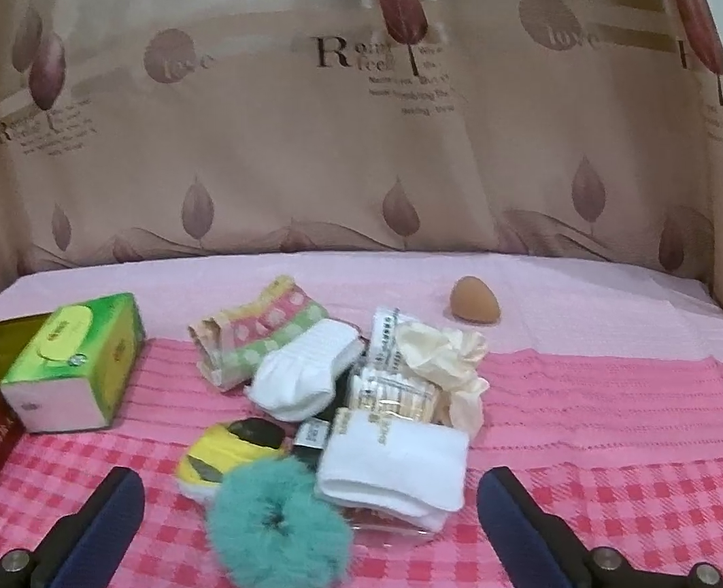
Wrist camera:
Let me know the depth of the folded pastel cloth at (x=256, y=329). about 343 mm
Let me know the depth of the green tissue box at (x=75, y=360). about 264 mm
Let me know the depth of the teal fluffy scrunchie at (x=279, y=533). about 180 mm
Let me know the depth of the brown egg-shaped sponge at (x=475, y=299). about 397 mm
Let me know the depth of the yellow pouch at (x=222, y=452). about 226 mm
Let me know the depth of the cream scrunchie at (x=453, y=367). about 269 mm
